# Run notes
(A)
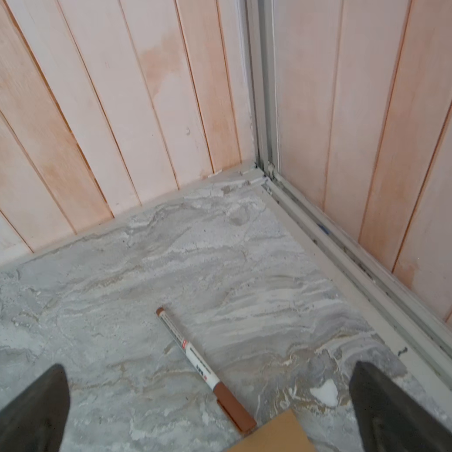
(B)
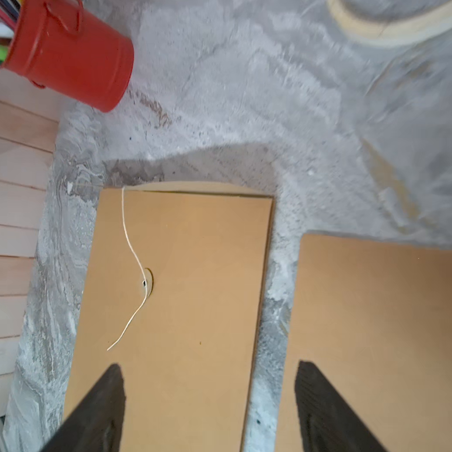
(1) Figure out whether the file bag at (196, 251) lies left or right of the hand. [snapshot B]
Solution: left
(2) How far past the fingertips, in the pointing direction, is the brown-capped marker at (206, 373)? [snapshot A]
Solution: 12.0cm
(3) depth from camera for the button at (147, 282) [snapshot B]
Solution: 26.6cm
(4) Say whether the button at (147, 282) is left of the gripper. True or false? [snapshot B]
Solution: true
